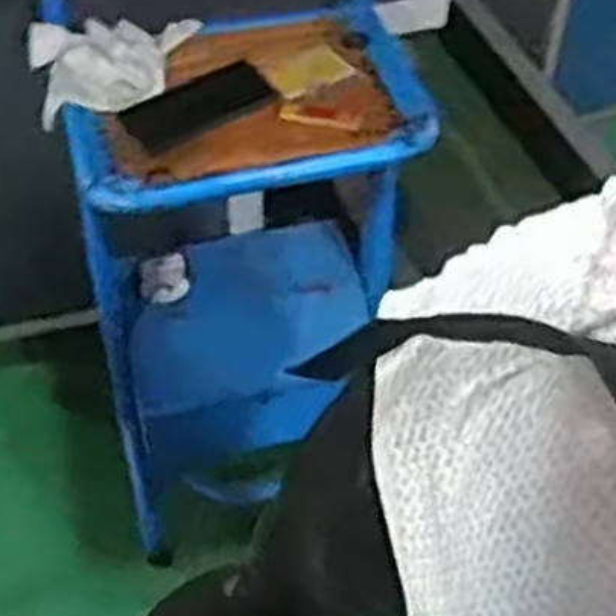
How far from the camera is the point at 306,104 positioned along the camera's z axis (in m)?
1.161

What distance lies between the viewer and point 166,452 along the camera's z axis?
145.8 cm

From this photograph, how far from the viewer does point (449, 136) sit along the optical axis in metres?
1.843

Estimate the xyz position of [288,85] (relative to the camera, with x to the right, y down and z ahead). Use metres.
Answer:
(-0.022, -0.240, 1.203)

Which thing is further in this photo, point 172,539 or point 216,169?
point 172,539

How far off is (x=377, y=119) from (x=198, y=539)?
61.3 cm

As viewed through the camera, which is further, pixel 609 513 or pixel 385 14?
pixel 385 14

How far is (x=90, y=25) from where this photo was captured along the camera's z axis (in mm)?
1252

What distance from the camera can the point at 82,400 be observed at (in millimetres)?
1739

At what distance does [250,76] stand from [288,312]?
0.409m

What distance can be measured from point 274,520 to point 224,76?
58.1 centimetres

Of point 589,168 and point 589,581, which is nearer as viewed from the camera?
point 589,581

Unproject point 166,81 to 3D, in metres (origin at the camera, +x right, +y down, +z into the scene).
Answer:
(-0.151, -0.243, 1.181)

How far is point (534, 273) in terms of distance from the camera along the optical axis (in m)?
0.498

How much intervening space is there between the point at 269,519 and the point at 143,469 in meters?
0.178

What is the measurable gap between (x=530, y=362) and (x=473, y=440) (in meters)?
0.052

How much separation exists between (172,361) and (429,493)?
0.975 m

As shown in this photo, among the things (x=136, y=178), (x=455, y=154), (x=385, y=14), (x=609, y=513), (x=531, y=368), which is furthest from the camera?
(x=455, y=154)

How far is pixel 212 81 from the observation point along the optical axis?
1.194m

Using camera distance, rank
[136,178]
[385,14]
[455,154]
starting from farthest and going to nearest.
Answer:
[455,154], [385,14], [136,178]

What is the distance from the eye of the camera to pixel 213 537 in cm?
144.8

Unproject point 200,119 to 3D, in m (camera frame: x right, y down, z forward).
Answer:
(-0.117, -0.204, 1.194)

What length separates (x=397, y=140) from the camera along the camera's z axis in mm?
1145
